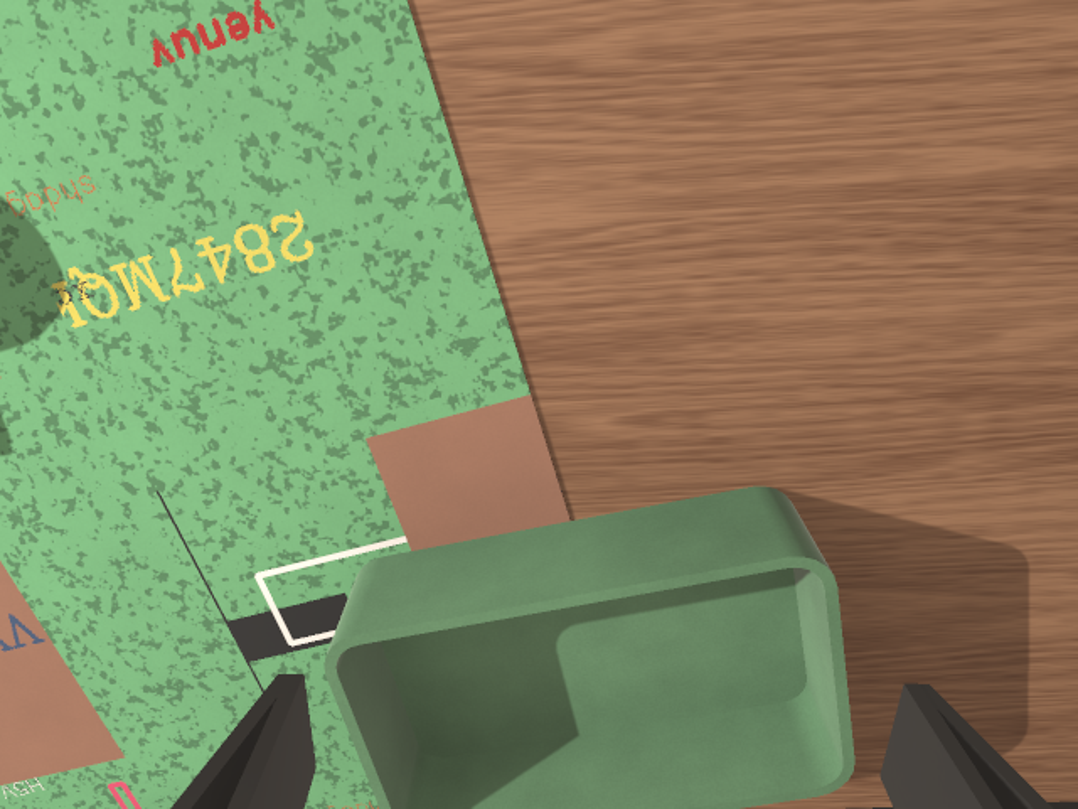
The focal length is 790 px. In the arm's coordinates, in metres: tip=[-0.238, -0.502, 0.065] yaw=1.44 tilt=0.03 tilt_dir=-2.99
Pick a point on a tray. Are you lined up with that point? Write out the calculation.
Tray: pixel (602, 671)
Going straight down, the gripper lands at: (575, 411)
Error right in the image ≈ 0.010 m
Error up in the image ≈ -0.086 m
Image right, in the arm's axes = (cos(yaw), sin(yaw)) = (cos(1.44), sin(1.44)) = (0.130, 0.991)
Image up, in the arm's axes = (-sin(yaw), cos(yaw)) = (-0.991, 0.130)
Move = error right × image right + error up × image up = 0.010 × (0.130, 0.991) + (-0.086) × (-0.991, 0.130) = (0.087, -0.001) m
Goal = tip + move = (-0.238, -0.502) + (0.087, -0.001) = (-0.151, -0.503) m
Length of the move = √(0.087² + (-0.001)²) = 0.087 m
Lined up (within 0.02 m)? 0.087 ≥ 0.02, so no
